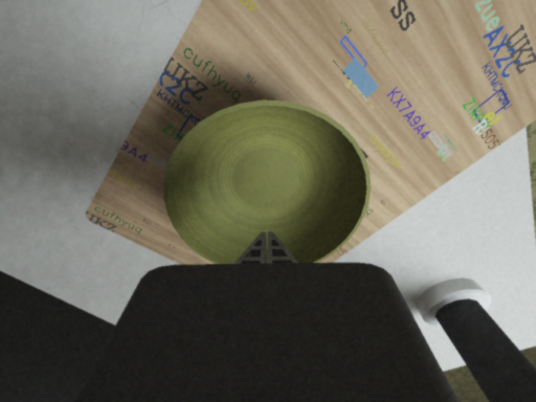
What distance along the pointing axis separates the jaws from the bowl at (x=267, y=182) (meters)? 0.076 m
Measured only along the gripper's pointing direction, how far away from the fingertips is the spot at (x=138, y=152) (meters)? 0.077 m
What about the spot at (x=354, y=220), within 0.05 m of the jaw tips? No
